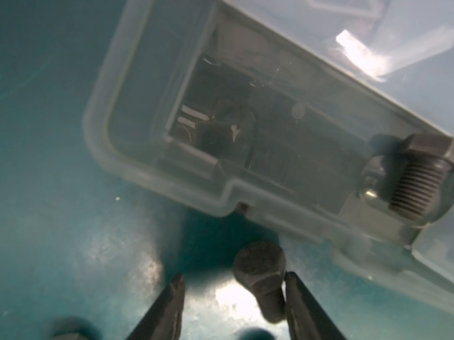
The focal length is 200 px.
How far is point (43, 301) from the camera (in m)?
0.10
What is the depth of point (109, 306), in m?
0.10
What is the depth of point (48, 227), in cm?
9.1
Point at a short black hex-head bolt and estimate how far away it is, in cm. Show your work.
Location: (259, 263)
Edge pixels: (238, 282), (282, 281)
Span in pixels = √((282 - 238)² + (282 - 281)²) = 44 px
True span ≈ 1.9 cm
Distance from the camera = focal length × true span / span in pixels = 200 × 1.9 / 44 = 8.6 cm
